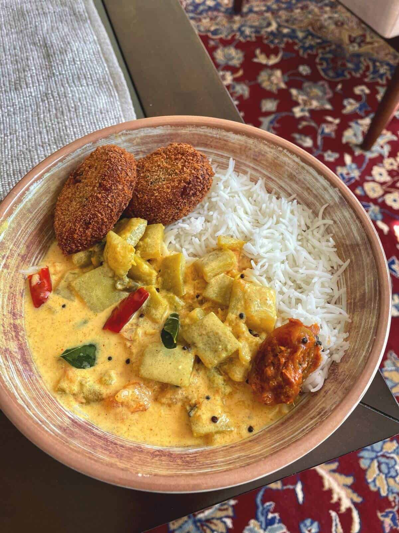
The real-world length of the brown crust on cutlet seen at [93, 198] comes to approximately 7.3cm.
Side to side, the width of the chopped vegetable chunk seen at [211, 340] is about 2.3cm.
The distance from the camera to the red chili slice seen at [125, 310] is 37.9cm.
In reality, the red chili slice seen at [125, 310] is 1.1cm wide.
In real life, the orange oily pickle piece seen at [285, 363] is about 5.2cm long.
